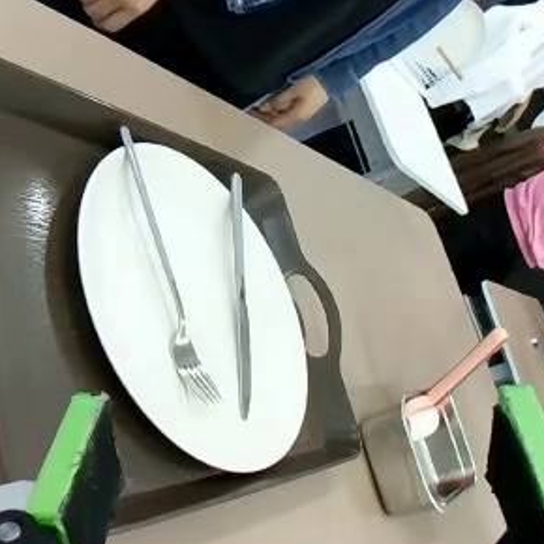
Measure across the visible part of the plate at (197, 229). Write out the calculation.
True size ≈ 25.1 cm
Edge pixels: (113, 151), (270, 466)
Apparent size = sqrt((270 - 113)^2 + (466 - 151)^2) = 352 px
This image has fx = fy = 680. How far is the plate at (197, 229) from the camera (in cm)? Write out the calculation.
Depth = focal length * true size / apparent size = 680 * 25.1 / 352 = 48.5 cm
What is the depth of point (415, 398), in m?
0.68
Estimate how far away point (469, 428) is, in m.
0.98
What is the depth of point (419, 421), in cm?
68.2
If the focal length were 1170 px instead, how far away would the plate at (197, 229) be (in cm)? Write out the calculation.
Depth = focal length * true size / apparent size = 1170 * 25.1 / 352 = 83.4 cm
